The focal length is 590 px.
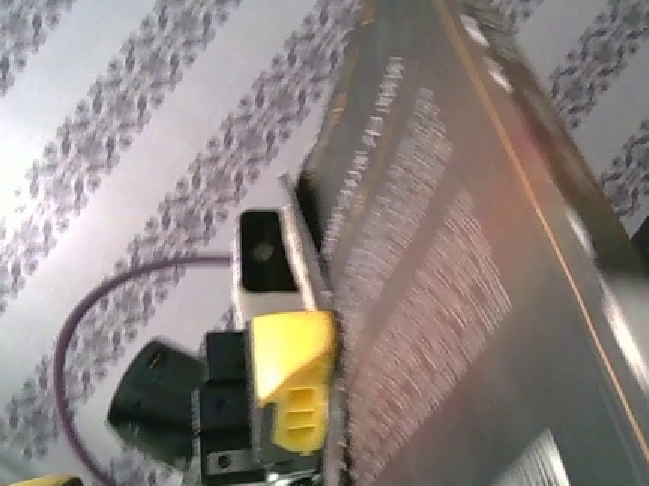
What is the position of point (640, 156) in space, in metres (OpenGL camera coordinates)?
(0.407, 0.112, -0.732)

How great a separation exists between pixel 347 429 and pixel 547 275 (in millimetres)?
110

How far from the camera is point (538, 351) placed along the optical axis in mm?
92

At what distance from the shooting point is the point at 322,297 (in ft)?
0.704

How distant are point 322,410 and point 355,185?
8.2cm

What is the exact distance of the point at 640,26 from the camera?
0.721 metres

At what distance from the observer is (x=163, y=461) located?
35.0 cm

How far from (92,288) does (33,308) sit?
69 mm

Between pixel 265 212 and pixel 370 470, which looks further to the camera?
pixel 265 212

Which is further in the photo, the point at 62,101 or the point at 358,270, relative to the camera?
the point at 62,101

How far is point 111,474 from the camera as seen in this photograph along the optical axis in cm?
72.8

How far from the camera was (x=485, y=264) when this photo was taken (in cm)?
11.1

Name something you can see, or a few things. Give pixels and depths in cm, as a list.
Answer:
- back cover (501, 368): 10.3 cm

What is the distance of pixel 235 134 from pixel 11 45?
0.831 feet

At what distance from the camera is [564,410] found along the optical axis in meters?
0.084

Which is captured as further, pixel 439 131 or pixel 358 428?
pixel 358 428

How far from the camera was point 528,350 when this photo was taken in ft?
0.312

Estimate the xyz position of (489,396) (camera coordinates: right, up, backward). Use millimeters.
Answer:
(31, -29, -106)
